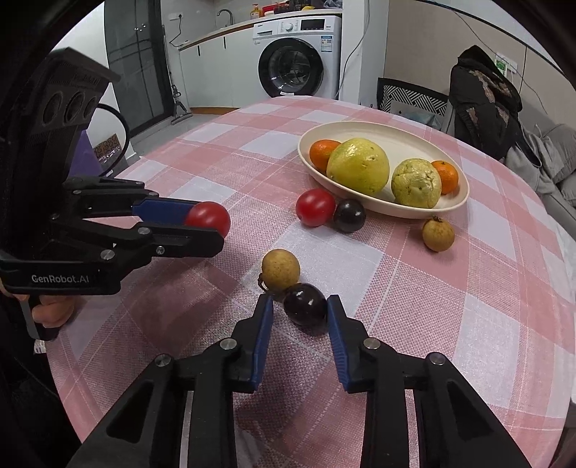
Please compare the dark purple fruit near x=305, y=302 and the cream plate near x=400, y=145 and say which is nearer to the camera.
The dark purple fruit.
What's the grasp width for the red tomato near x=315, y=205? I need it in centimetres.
Around 3.0 centimetres.
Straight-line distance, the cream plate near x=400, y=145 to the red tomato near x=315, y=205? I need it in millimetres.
Around 204 millimetres.
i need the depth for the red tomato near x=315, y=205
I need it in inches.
Around 6.3 inches.
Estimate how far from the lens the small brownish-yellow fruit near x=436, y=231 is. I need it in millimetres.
Around 144 millimetres.
